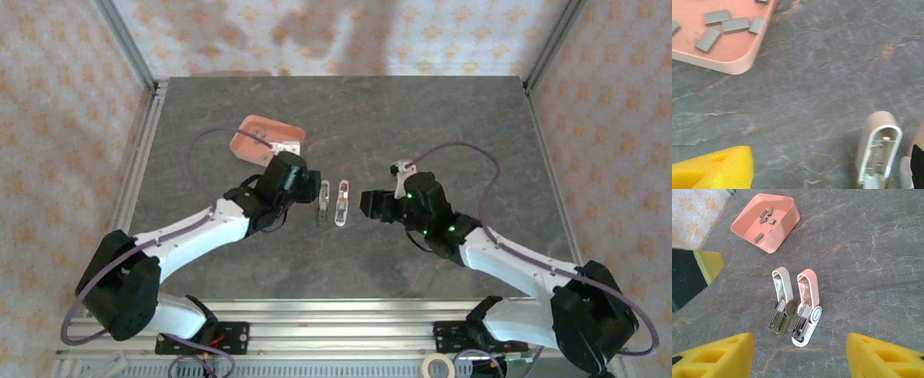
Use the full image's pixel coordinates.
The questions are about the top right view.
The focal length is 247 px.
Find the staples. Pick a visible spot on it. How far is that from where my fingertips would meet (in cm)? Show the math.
Where the fingertips would meet: pixel (831, 157), depth ≈ 9.4 cm
Staples: pixel (716, 17), depth ≈ 24.2 cm
Ahead = object depth − fingertip depth = 24.2 − 9.4 = 14.8 cm
Right of the fingertips ≈ -11.2 cm
Down from the fingertips ≈ -8.3 cm
Total distance = √(ahead² + right² + down²) = √(14.8² + (-11.2)² + (-8.3)²) = 20.3 cm
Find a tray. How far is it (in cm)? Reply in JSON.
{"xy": [738, 66], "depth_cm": 20.5}
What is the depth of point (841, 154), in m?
0.217
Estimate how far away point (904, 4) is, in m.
0.298
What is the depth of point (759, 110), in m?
0.221
